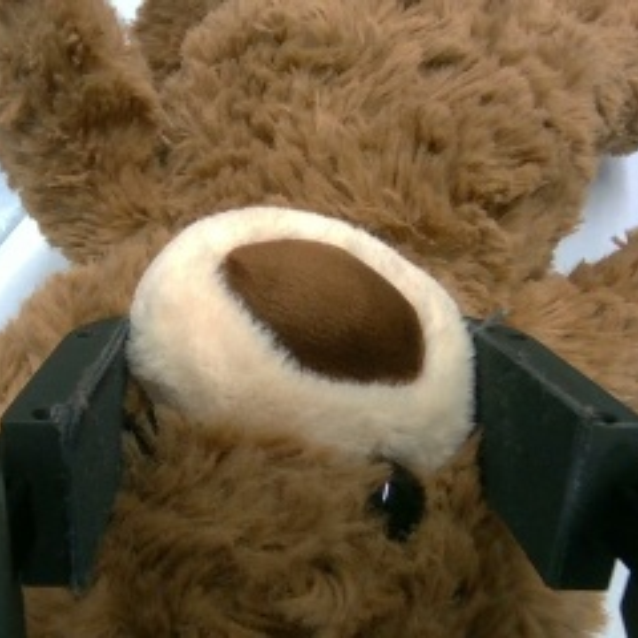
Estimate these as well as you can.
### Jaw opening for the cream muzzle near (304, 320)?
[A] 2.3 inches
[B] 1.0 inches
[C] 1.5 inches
A

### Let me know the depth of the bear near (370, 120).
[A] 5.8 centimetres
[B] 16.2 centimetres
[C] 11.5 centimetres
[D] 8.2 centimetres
B

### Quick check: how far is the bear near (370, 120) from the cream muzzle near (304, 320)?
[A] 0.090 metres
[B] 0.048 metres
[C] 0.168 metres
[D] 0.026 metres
A

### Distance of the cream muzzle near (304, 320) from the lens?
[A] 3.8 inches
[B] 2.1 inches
A

